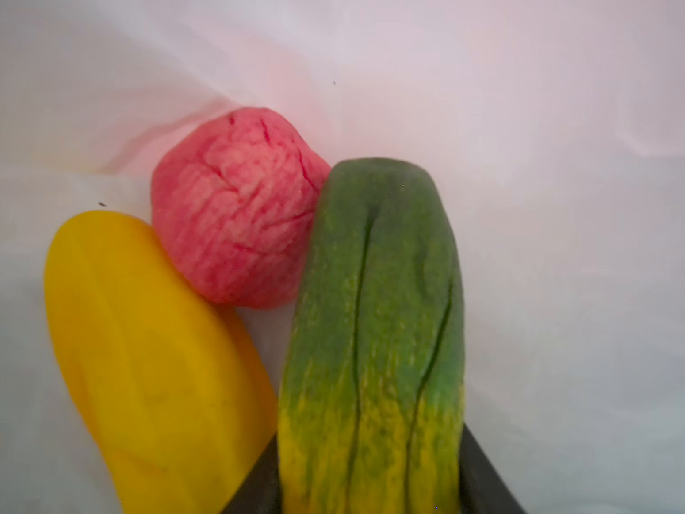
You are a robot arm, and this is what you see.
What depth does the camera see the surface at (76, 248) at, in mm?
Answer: Roughly 112mm.
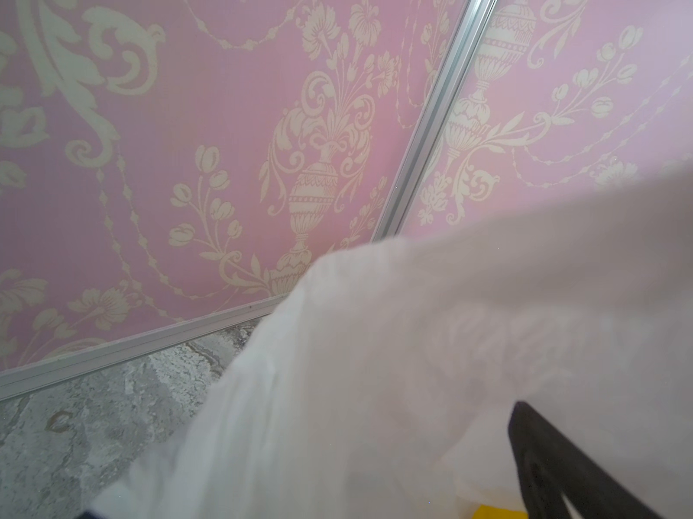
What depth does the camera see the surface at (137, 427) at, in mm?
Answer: Roughly 202mm.
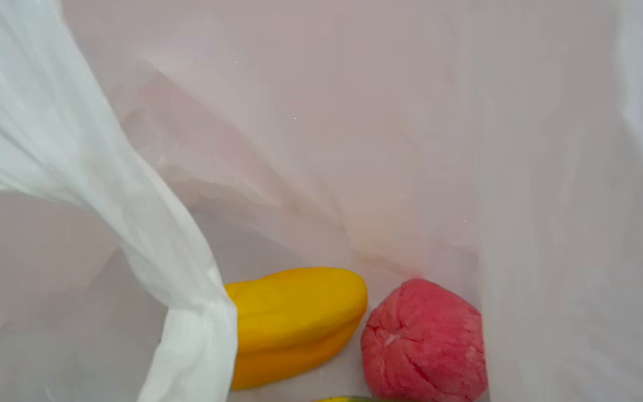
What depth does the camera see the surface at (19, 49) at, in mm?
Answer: Roughly 87mm.
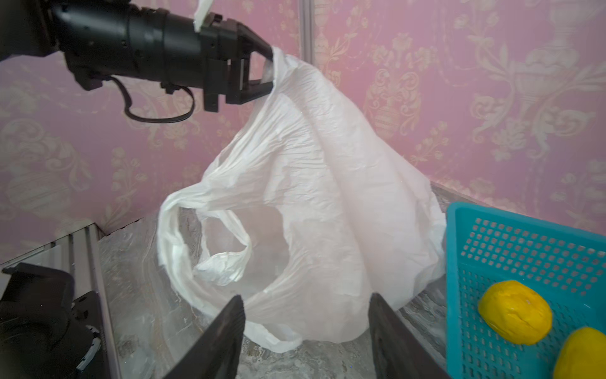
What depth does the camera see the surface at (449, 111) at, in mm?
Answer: Roughly 537mm.
